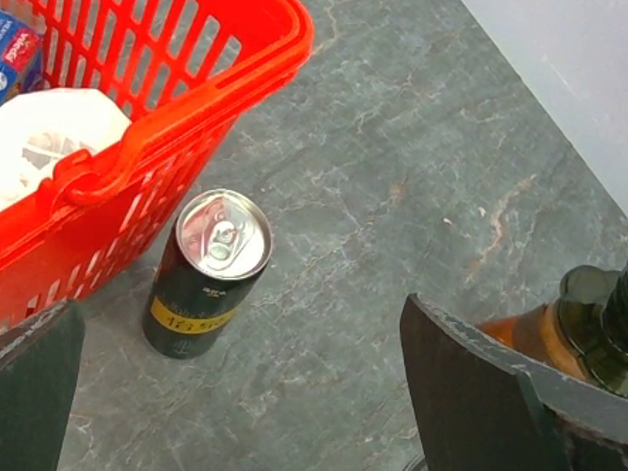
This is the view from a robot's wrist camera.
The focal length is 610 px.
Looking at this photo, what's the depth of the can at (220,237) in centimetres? 33.0 centimetres
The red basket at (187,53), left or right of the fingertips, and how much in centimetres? 3.2 centimetres to the left
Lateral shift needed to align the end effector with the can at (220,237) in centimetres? 1.3 centimetres to the left
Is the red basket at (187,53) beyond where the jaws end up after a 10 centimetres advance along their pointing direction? yes
